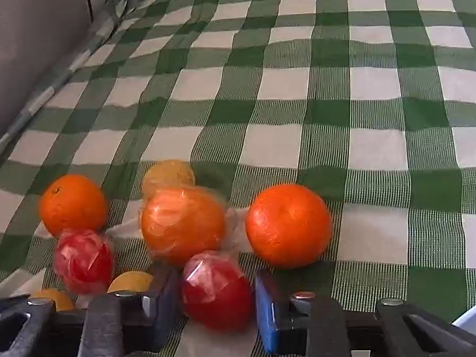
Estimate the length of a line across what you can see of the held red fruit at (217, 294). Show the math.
Physical span ≈ 2.9 cm
Opposite edges: (215, 252), (219, 332)
Apparent span = √((219 - 215)² + (332 - 252)²) = 80 px
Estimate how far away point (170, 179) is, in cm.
19.5
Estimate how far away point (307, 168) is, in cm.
20.7
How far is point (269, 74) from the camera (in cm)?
26.3
